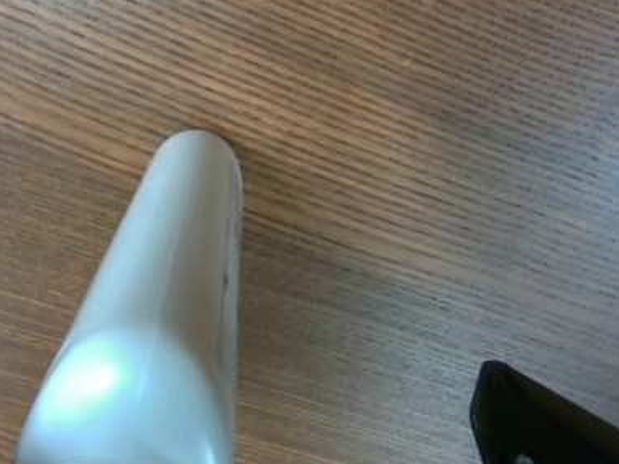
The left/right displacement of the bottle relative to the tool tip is 12 mm to the left.
